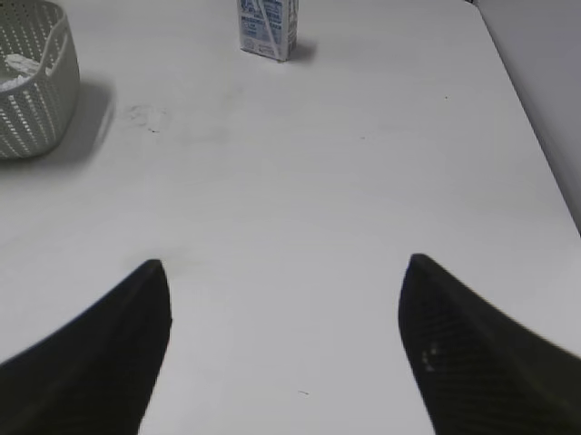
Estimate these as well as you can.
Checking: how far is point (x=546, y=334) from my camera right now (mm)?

The camera sees point (x=546, y=334) at a depth of 340 mm.

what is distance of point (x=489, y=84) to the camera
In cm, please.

Seen from the camera, point (x=489, y=84) lies at a depth of 52.2 cm.

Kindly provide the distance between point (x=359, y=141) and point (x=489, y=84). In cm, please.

Point (x=489, y=84) lies at a distance from point (x=359, y=141) of about 18.7 cm.

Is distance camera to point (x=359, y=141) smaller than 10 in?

no

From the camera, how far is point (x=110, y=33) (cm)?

Point (x=110, y=33) lies at roughly 56.1 cm from the camera.

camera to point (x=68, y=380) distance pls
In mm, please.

Point (x=68, y=380) is at a depth of 68 mm.

